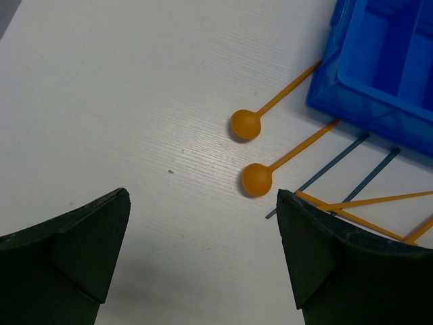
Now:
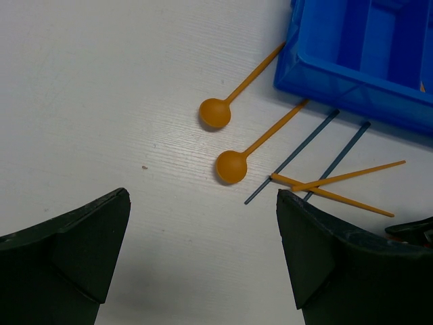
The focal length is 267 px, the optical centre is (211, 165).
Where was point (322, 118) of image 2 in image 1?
[351, 140]
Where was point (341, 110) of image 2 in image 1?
[371, 134]
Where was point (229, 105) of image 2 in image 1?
[260, 118]
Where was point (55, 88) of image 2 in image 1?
[92, 85]
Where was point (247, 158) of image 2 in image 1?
[273, 173]
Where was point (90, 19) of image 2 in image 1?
[133, 21]
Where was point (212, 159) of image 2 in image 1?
[238, 170]
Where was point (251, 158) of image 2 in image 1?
[277, 173]
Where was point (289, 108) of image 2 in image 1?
[320, 127]
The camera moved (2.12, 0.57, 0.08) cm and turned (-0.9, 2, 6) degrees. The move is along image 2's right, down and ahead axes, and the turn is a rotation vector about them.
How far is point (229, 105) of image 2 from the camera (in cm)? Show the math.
Same point in image 1: (260, 118)
Lens distortion: small
Without the rotation = (260, 118) rotated by (0.9, -2, -6) degrees = (245, 110)
Shift in x = 245 - 229 = 16 px
Pixels from centre = 245 - 211 = 34 px
Depth = (focal length × move right - pixels from centre × move ahead) / shift = (267 × 2.12 - 34 × 0.08) / 16 = (566.04 - 2.72) / 16 = 563.32 / 16 = 35.2 cm
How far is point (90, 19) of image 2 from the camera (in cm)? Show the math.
Same point in image 1: (133, 21)
Lens distortion: small
Without the rotation = (133, 21) rotated by (0.9, -2, -6) degrees = (107, 23)
Shift in x = 107 - 90 = 17 px
Pixels from centre = 107 - 211 = -104 px
Depth = (focal length × move right - pixels from centre × move ahead) / shift = (267 × 2.12 - (-104) × 0.08) / 17 = (566.04 - (-8.32)) / 17 = 574.36 / 17 = 33.8 cm
